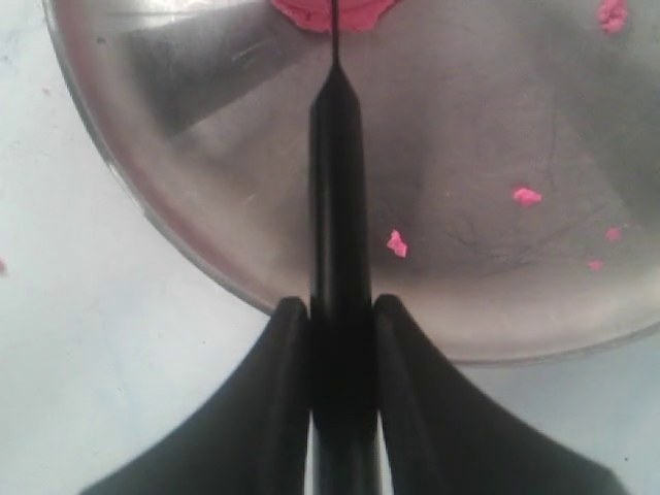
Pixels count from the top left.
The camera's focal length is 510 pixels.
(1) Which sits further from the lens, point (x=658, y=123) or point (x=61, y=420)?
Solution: Point (x=61, y=420).
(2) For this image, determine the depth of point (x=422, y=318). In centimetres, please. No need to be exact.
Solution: 17 cm.
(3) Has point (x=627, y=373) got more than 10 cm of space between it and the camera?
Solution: Yes.
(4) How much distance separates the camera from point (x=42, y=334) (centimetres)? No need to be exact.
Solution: 19 cm.
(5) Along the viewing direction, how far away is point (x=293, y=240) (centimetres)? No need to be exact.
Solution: 17 cm.
